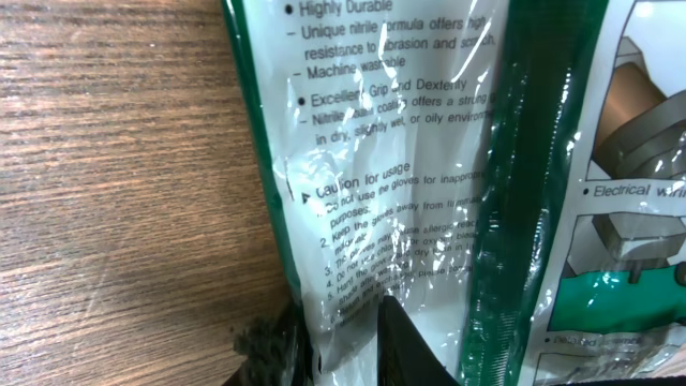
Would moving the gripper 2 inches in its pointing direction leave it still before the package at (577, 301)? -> no
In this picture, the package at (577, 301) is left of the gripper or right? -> right
